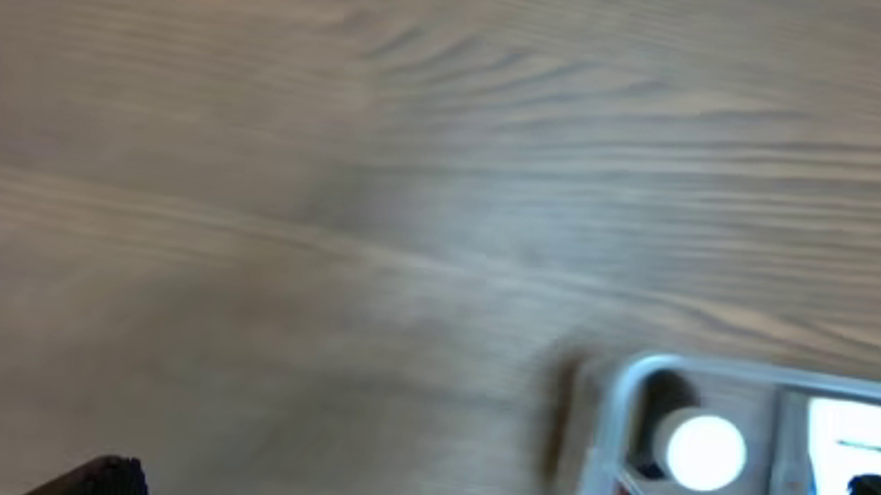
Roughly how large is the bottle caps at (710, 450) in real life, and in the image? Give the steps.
Physical span ≈ 3.6 cm
Opposite edges: (654, 450), (746, 450)
Span in pixels = 746 − 654 = 92 px
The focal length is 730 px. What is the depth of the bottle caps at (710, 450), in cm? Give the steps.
Distance = focal length × physical span / span in pixels = 730 × 3.6 / 92 = 28.6 cm
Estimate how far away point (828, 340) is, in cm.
41.6
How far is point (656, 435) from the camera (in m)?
0.297
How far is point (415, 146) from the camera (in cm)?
39.2
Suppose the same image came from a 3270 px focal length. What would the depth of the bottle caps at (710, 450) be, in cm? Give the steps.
Distance = focal length × physical span / span in pixels = 3270 × 3.6 / 92 = 128.0 cm
